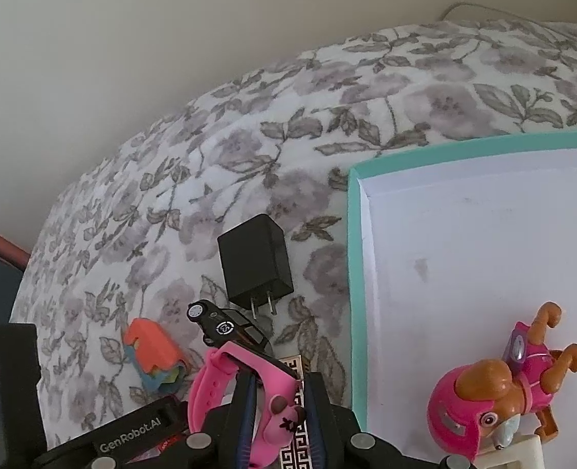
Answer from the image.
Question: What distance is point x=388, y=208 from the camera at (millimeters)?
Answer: 201mm

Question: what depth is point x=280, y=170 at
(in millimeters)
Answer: 260mm

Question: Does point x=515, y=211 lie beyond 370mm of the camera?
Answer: nope

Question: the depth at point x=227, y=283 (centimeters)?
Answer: 20.3cm

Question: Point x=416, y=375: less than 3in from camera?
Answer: nope

